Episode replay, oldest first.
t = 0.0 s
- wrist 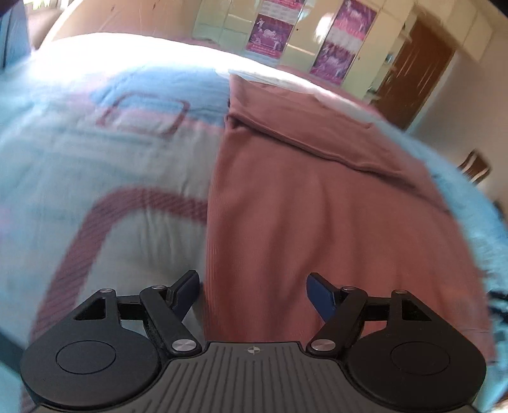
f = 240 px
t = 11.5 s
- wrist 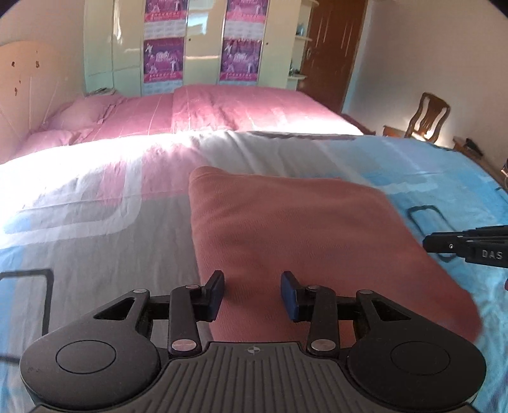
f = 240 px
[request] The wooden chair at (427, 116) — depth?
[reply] 192.1 centimeters
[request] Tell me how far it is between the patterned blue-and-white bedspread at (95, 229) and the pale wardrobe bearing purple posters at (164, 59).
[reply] 219.1 centimeters
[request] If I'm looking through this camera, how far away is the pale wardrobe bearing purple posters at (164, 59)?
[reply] 169.3 centimeters
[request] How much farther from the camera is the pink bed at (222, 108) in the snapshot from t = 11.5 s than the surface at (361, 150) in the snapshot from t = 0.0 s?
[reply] 79.6 centimeters
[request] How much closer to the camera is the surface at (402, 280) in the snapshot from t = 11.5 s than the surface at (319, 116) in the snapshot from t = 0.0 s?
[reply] 21.1 centimeters
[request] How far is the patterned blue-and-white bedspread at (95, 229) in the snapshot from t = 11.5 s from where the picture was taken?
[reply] 23.4 centimeters
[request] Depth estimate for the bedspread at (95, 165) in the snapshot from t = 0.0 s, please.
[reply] 15.9 centimeters
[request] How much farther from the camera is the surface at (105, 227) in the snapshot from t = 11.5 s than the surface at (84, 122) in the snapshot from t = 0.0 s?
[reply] 5.3 centimeters
